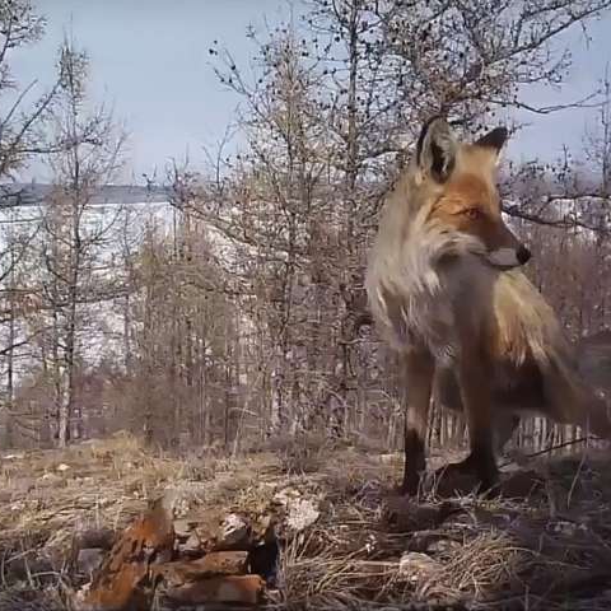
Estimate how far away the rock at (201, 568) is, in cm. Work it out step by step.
Edges: (156, 575), (247, 560)
Real span ≈ 25.0 cm
Span in pixels = √((247 - 156)² + (575 - 560)²) = 92 px
Focal length ≈ 800 px
Distance from the camera = focal length × real span / span in pixels = 800 × 25.0 / 92 = 217.4 cm
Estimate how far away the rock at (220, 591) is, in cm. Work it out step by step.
Edges: (164, 592), (263, 591)
Real span ≈ 25.5 cm
Span in pixels = √((263 - 164)² + (592 - 591)²) = 99 px
Distance from the camera = focal length × real span / span in pixels = 800 × 25.5 / 99 = 206.1 cm
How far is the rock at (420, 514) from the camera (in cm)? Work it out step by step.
Edges: (382, 510), (459, 510)
Real span ≈ 28.1 cm
Span in pixels = 459 - 382 = 77 px
Distance from the camera = focal length × real span / span in pixels = 800 × 28.1 / 77 = 291.9 cm
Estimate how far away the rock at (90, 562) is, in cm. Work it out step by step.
Edges: (90, 547), (90, 578)
Real span ≈ 8.9 cm
Span in pixels = 578 - 547 = 31 px
Distance from the camera = focal length × real span / span in pixels = 800 × 8.9 / 31 = 229.7 cm
